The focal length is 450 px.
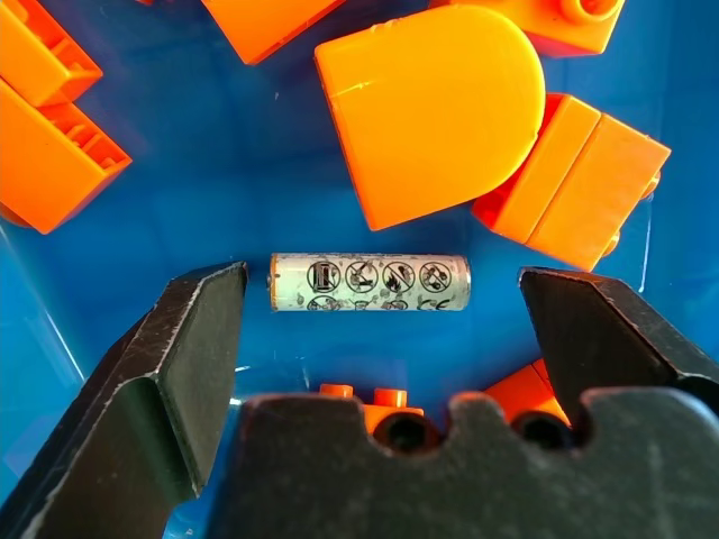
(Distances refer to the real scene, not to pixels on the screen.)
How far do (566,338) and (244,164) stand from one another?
79 mm

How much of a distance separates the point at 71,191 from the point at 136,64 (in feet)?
0.103

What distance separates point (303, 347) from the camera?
12.6 cm

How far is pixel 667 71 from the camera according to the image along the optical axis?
105 millimetres

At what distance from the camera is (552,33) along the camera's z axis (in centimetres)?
8.1

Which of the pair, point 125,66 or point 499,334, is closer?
point 125,66

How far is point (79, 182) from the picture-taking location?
0.272 ft

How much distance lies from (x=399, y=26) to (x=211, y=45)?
0.044m

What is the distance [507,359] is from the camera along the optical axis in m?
0.135

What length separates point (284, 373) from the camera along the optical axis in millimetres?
129

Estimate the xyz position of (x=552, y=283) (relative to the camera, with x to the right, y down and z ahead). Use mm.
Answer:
(41, 3, 91)

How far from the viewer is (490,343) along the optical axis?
0.131m

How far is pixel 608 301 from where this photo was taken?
0.074 meters

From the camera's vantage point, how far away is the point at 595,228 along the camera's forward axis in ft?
0.317

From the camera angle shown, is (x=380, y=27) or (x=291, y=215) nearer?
(x=380, y=27)

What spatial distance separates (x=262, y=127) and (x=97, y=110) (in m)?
0.035

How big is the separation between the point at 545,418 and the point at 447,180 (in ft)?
0.145

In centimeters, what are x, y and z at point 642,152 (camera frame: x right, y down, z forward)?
(5.9, -2.4, 9.1)

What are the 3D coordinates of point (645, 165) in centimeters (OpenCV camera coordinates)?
(6.1, -2.2, 9.2)

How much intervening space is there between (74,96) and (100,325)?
56mm

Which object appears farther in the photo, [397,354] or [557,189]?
[397,354]
